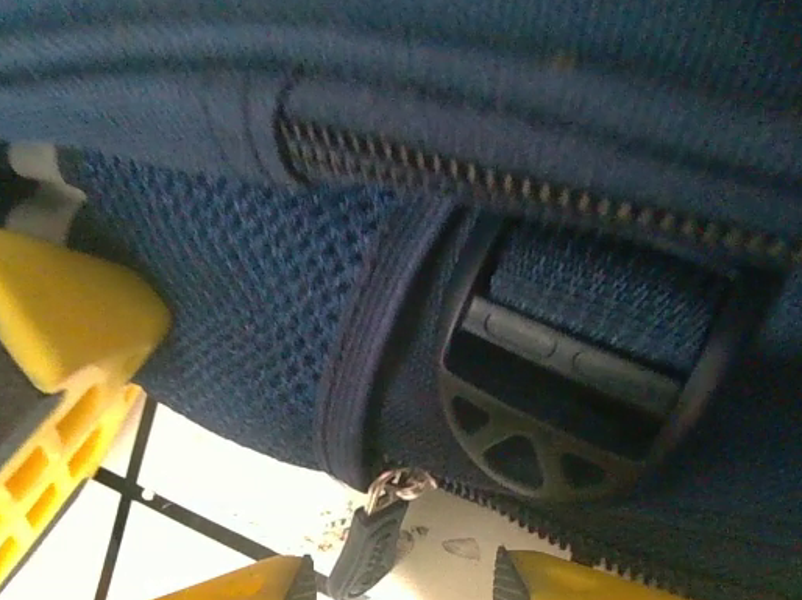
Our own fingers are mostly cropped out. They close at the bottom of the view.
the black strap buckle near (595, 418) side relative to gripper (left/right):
right
